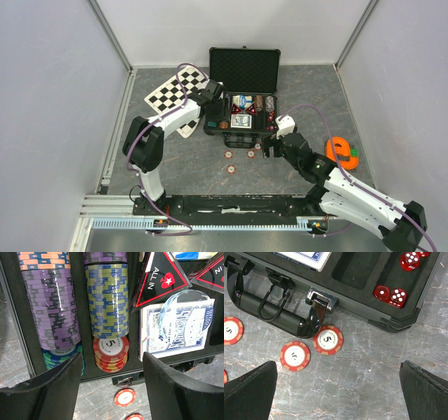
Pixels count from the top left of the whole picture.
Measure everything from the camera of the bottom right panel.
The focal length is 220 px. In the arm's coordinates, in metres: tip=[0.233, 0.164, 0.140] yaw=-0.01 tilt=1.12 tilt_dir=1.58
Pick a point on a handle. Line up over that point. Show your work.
Handle: pixel (269, 312)
Going straight down, the gripper lands at: (343, 376)
Offset right in the image ≈ -0.093 m
Offset up in the image ≈ 0.080 m
Image right, in the arm's axes = (cos(yaw), sin(yaw)) = (cos(-0.01), sin(-0.01)) = (1.000, -0.010)
Image up, in the arm's axes = (-sin(yaw), cos(yaw)) = (0.010, 1.000)
Move = offset right · image right + offset up · image up = -0.093 · (1.000, -0.010) + 0.080 · (0.010, 1.000) = (-0.092, 0.081) m
Target = tip + move = (0.233, 0.164) + (-0.092, 0.081) = (0.141, 0.245) m
Distance to move = √((-0.092)² + 0.081²) = 0.123 m
Lined up already (within 0.02 m)? 0.123 ≥ 0.02, so no
